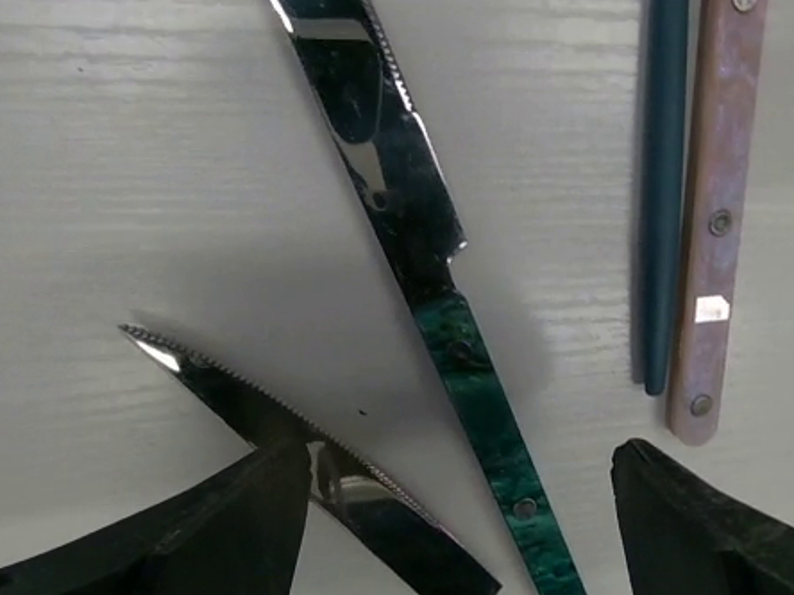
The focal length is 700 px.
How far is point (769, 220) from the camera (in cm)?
16.8
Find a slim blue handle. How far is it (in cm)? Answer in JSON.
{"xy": [666, 167], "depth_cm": 15.3}
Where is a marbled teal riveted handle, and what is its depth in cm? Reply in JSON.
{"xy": [510, 470], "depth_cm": 17.4}
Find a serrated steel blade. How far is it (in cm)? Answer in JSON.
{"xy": [360, 511], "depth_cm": 17.1}
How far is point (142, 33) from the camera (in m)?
0.126
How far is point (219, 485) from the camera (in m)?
0.112
